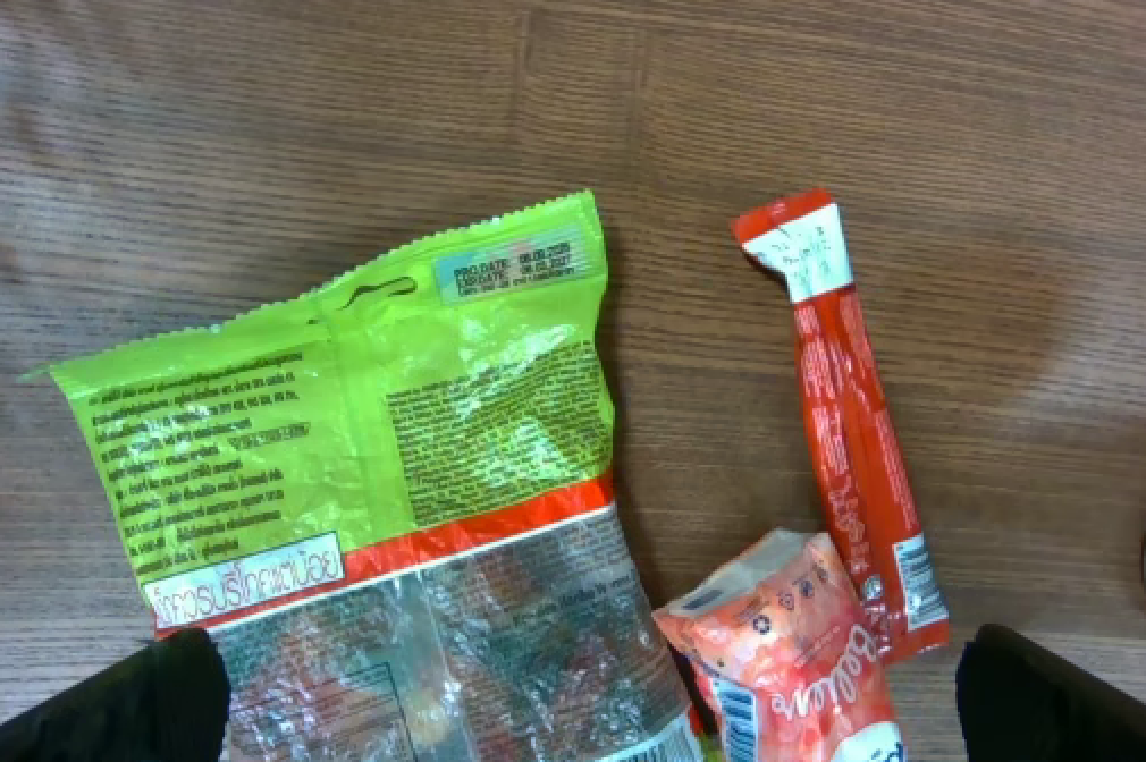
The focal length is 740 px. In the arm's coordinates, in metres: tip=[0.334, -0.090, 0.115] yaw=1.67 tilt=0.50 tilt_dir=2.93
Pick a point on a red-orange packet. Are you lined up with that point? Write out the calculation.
Red-orange packet: pixel (788, 232)
Spot straight below the gripper: (531, 542)
Offset right in the picture ≈ 0.077 m
Offset up in the picture ≈ 0.089 m
Picture right, in the arm's axes = (cos(yaw), sin(yaw)) = (cos(1.67), sin(1.67)) = (-0.099, 0.995)
Picture up, in the arm's axes = (-sin(yaw), cos(yaw)) = (-0.995, -0.099)
Move = offset right × picture right + offset up × picture up = 0.077 × (-0.099, 0.995) + 0.089 × (-0.995, -0.099) = (-0.096, 0.068) m
Goal = tip + move = (0.334, -0.090) + (-0.096, 0.068) = (0.238, -0.022) m
Length of the move = √((-0.096)² + 0.068²) = 0.118 m
Lined up (within 0.02 m)? 0.118 ≥ 0.02, so no
